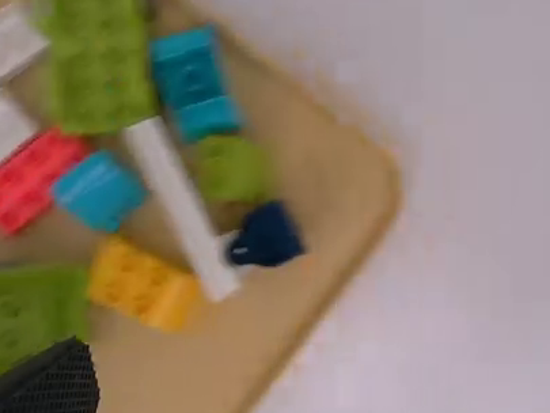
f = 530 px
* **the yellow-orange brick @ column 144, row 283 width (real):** 3.5 cm
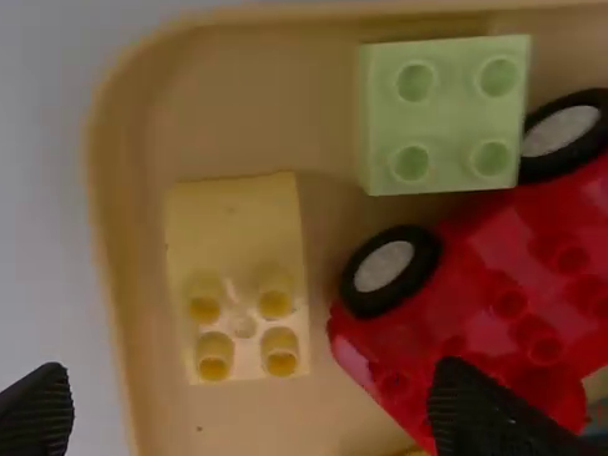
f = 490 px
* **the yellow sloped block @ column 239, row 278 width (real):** 3.2 cm
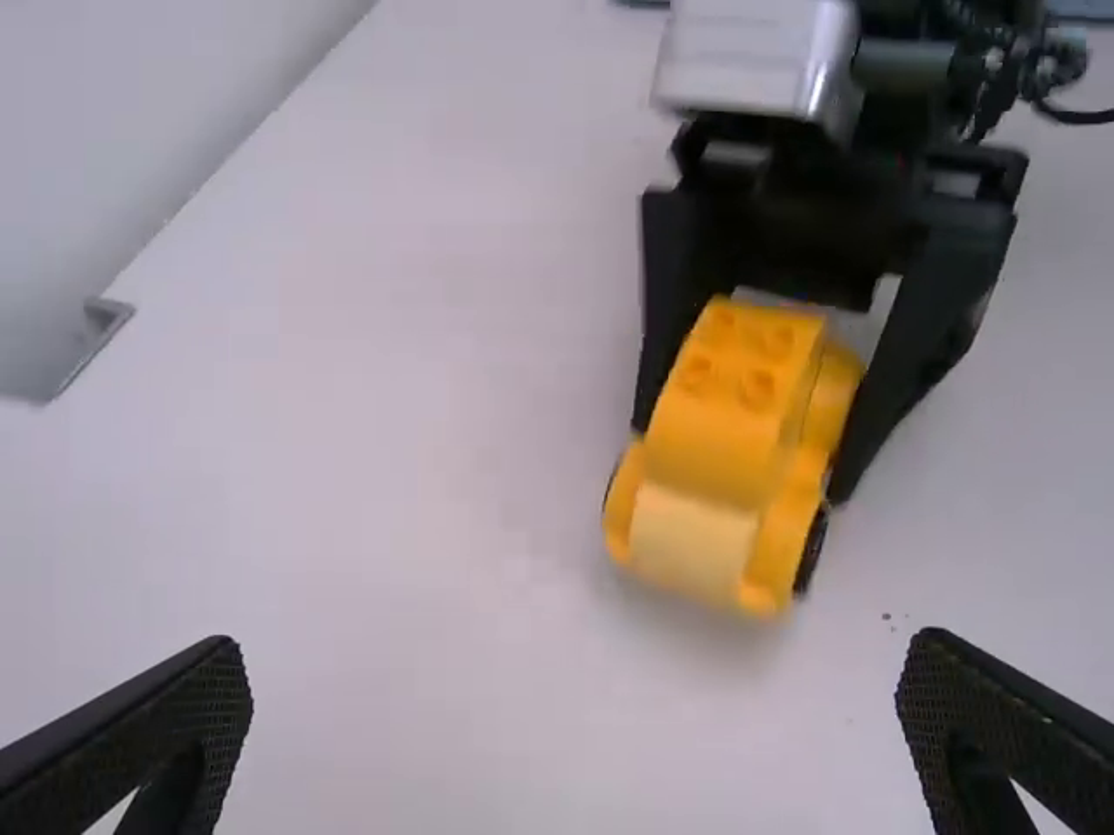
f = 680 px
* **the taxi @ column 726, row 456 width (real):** 5.1 cm
